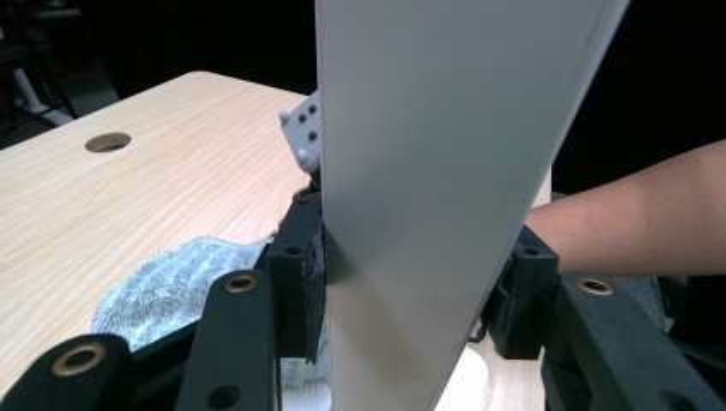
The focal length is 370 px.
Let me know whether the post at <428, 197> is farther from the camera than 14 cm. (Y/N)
N
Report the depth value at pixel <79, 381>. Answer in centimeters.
About 5.0 cm from the camera.
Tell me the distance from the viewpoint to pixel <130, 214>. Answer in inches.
It's about 14.0 in away.
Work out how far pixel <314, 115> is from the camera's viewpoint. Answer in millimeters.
Roughly 185 mm from the viewpoint.
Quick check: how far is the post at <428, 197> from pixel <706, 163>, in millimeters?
roughly 282 mm
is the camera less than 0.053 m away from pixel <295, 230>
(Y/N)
N
